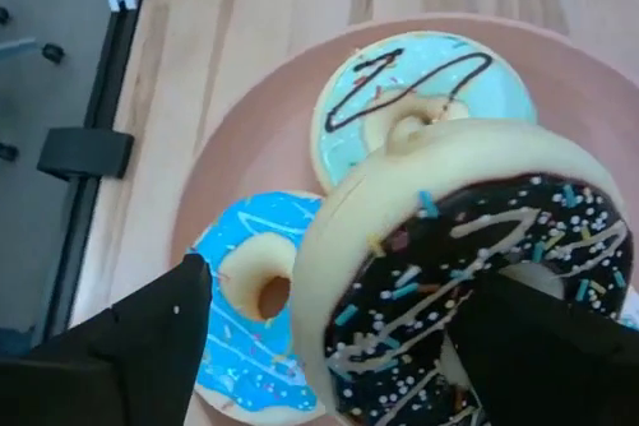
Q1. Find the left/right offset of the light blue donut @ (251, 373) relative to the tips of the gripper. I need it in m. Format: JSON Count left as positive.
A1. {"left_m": 0.021}

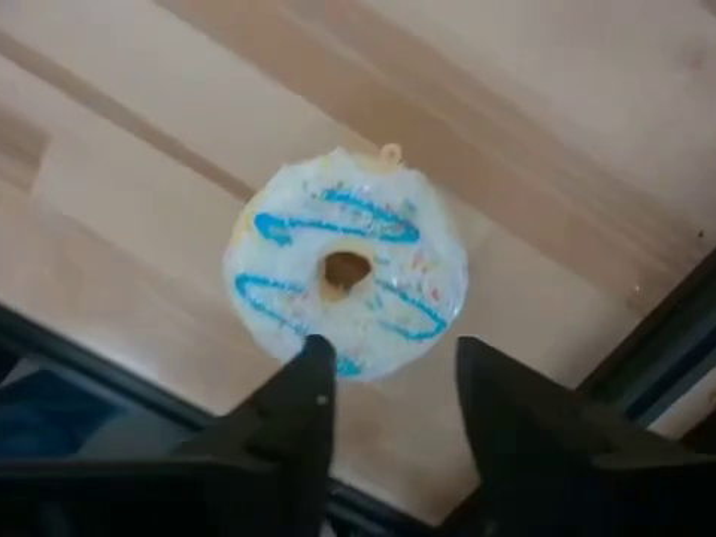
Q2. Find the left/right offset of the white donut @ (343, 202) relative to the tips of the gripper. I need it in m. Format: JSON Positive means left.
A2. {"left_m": 0.013}

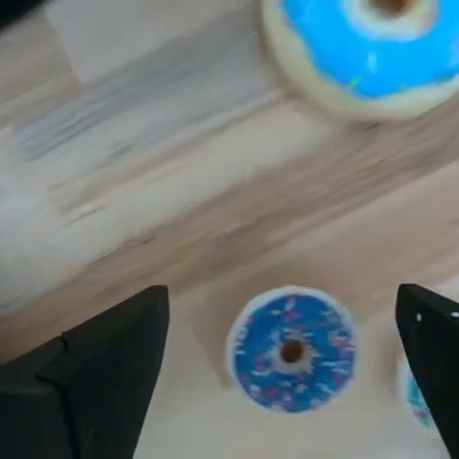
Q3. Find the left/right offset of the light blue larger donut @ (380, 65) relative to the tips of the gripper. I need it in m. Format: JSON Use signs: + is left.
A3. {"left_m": -0.032}

